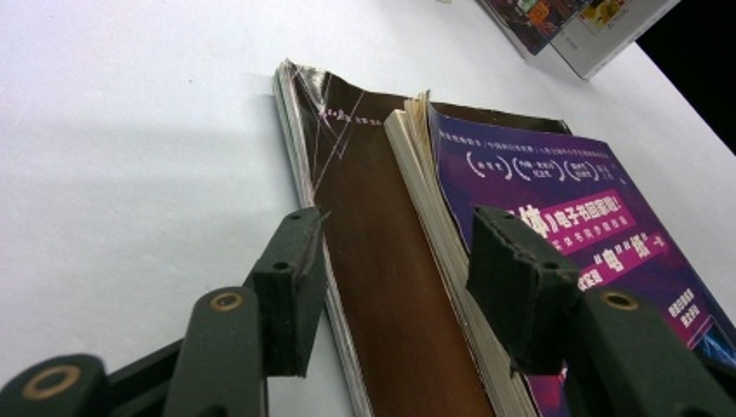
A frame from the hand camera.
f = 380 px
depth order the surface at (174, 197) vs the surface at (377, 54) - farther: the surface at (377, 54)
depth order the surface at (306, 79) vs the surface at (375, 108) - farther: the surface at (375, 108)
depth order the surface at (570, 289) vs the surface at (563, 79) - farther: the surface at (563, 79)
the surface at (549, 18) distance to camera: 285 millimetres
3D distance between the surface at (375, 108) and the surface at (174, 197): 93 millimetres
